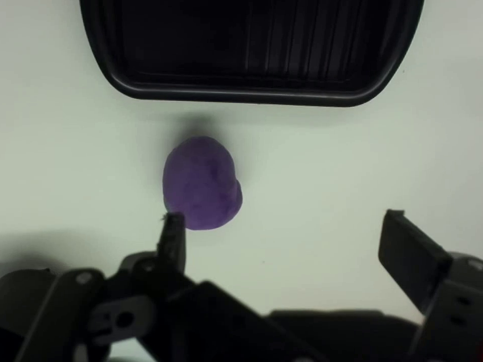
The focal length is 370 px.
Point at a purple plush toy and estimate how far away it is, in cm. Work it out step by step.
Position in the image: (202, 191)
Edges: (187, 139), (211, 228)
Apparent size = sqrt((211 - 187)**2 + (228 - 139)**2) = 92 px
Actual size ~ 7.8 cm
Depth = focal length * actual size / apparent size = 370 * 7.8 / 92 = 31.4 cm
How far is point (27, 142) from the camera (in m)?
0.347
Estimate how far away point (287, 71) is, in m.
0.318
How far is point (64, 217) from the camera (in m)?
0.380
